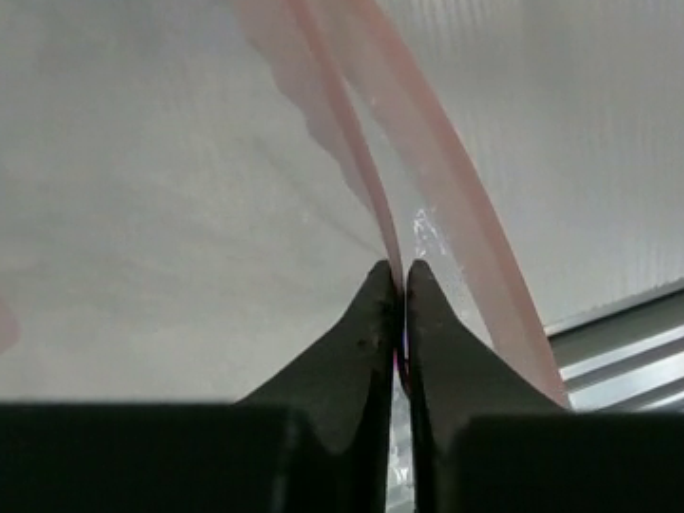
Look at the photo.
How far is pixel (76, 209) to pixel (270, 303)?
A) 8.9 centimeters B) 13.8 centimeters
A) 8.9 centimeters
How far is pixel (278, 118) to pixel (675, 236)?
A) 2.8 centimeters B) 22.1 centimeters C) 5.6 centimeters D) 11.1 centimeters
B) 22.1 centimeters
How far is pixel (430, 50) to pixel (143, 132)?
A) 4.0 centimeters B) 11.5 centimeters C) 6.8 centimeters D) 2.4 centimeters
B) 11.5 centimeters
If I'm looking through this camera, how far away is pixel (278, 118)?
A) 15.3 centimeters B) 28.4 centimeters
B) 28.4 centimeters
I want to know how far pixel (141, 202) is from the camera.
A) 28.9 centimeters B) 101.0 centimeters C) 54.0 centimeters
A) 28.9 centimeters
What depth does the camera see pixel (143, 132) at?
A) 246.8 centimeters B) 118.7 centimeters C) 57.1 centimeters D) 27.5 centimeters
D) 27.5 centimeters
